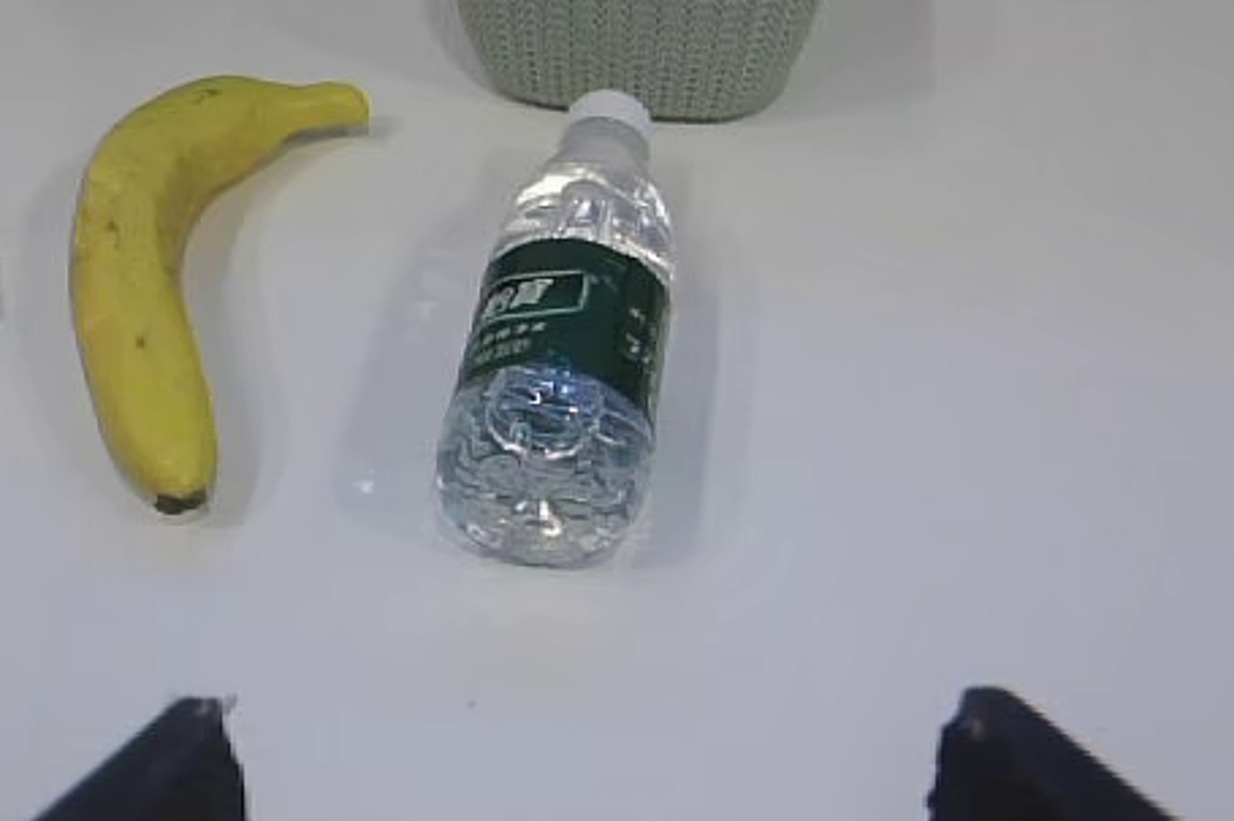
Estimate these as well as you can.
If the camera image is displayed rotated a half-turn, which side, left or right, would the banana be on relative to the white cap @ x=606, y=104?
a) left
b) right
b) right
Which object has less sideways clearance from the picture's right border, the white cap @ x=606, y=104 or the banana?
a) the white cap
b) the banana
a) the white cap
